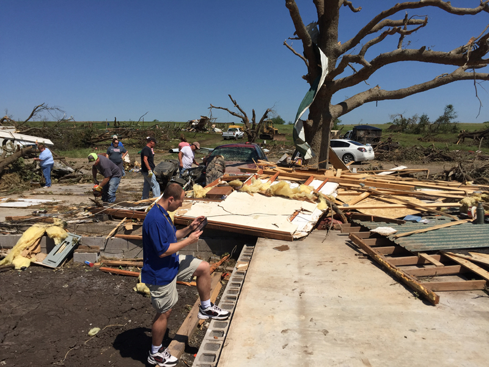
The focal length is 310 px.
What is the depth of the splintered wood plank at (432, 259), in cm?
382.6
